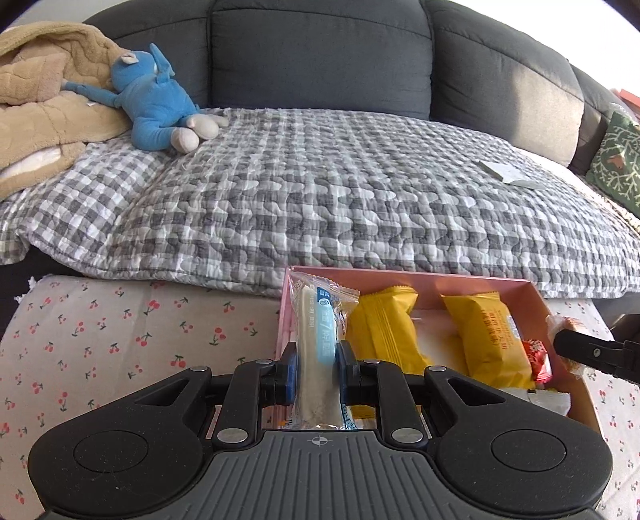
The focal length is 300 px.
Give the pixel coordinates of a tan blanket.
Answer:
[36, 104]

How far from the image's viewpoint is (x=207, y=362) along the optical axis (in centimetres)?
22.2

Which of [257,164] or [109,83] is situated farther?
[109,83]

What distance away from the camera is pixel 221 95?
58.8 centimetres

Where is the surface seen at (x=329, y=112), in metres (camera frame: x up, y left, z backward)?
(0.364, -0.019, -0.592)

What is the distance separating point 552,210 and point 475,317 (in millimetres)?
272

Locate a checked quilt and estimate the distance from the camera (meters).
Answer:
(320, 192), 0.305 meters

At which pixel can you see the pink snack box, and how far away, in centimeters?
(536, 296), 24.5 centimeters

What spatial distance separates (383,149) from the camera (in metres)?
0.43

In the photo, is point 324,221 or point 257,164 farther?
point 257,164

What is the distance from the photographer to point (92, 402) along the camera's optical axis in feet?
0.57

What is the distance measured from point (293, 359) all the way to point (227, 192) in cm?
24.0

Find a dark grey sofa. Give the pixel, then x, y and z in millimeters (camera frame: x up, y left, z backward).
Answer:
(320, 55), at (508, 2, -552)

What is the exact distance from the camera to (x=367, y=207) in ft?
0.98

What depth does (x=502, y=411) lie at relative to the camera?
6.2 centimetres

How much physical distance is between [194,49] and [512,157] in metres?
0.80

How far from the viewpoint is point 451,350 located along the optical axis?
24.2 centimetres

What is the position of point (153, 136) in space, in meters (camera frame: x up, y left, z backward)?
(0.242, 0.288, -0.415)

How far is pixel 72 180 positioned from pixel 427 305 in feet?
1.54

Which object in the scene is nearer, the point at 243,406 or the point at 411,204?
the point at 243,406

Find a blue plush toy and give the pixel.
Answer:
(156, 100)

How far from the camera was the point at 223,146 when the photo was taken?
1.363 ft
